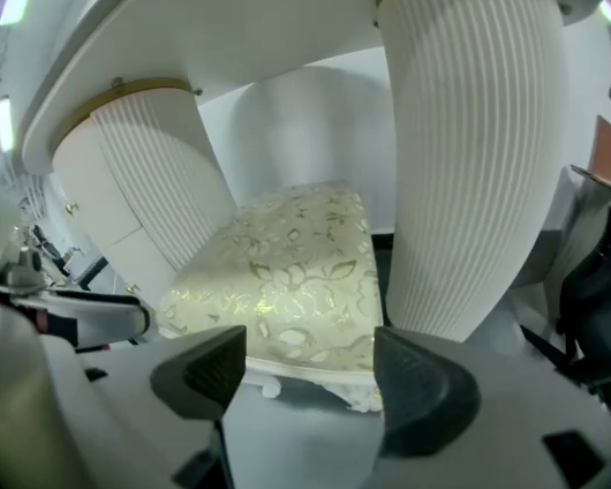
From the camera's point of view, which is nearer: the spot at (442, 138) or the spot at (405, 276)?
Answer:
the spot at (442, 138)
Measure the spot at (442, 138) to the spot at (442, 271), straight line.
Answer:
20.9 cm
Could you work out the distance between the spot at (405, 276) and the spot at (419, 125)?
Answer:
29.7 cm
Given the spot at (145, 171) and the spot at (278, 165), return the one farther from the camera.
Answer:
the spot at (278, 165)
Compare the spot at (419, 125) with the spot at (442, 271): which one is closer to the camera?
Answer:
the spot at (419, 125)
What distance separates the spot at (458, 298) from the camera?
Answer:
24.7 cm
